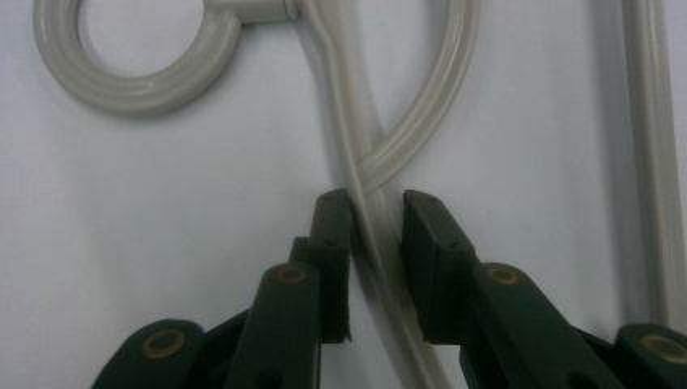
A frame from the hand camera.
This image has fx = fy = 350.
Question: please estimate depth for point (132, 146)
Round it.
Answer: 11 centimeters

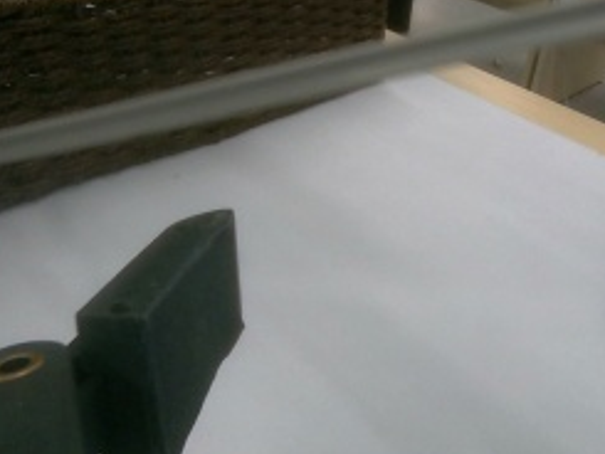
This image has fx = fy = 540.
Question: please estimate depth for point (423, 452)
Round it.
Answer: 22 centimeters

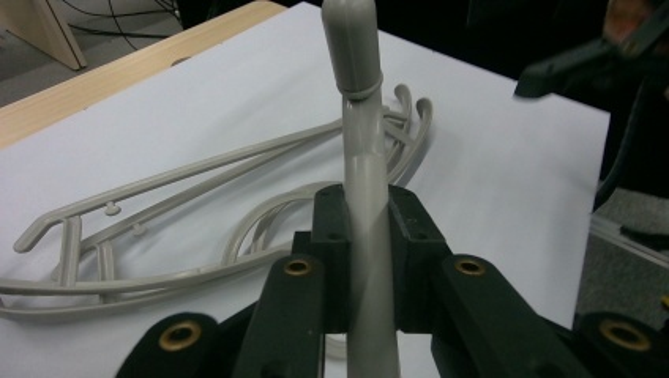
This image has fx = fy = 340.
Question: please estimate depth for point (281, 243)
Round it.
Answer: 28 centimeters

